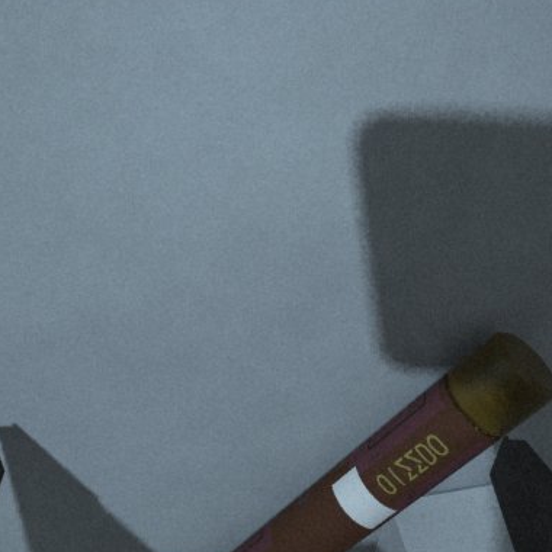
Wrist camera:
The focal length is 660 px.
depth of the marker near (x=362, y=493): 13.9 centimeters
spatial distance the marker near (x=362, y=493) to pixel (x=167, y=22): 10.3 centimeters
deeper object, pixel (x=379, y=279) vs pixel (x=273, y=119): Pixel (x=379, y=279)
which nearer pixel (x=167, y=22) or pixel (x=237, y=423): Pixel (x=167, y=22)
range to pixel (x=60, y=218): 9.2 centimeters
3D dist pixel (x=237, y=423) to pixel (x=273, y=119): 6.9 centimeters
